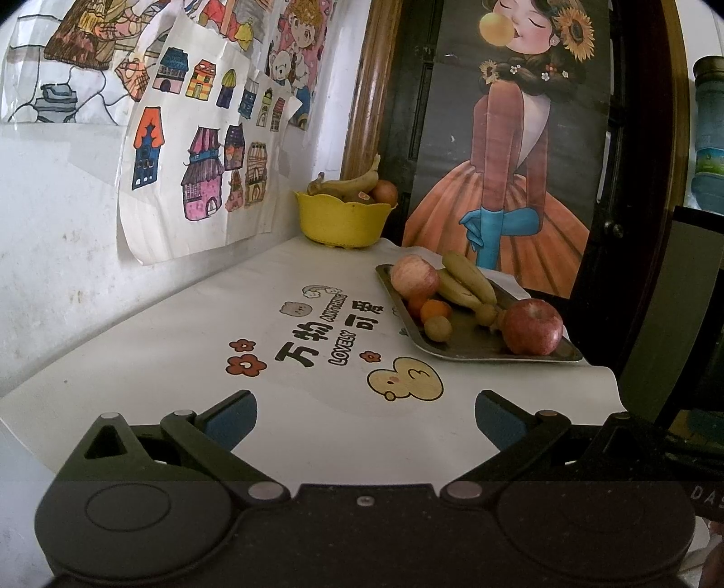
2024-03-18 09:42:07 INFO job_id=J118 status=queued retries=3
### Compute the depth of the point at 251,461 in camera coordinates. A rough figure will do.
About 0.17 m.

### Could you tell me how far apart the yellow bowl at 341,219 and the point at 78,288 really are? A rough figure will do.
About 0.49 m.

### Distance from camera to the point at 372,251: does it exceed 0.29 m?
Yes.

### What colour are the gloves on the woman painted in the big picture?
Blue

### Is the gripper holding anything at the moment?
No, its jaws are open and empty.

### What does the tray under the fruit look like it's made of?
It seems to be made of shiny metal.

### I want to know how far the yellow bowl at 341,219 is from the camera. A rough figure will do.
About 0.63 m.

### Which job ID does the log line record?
J118

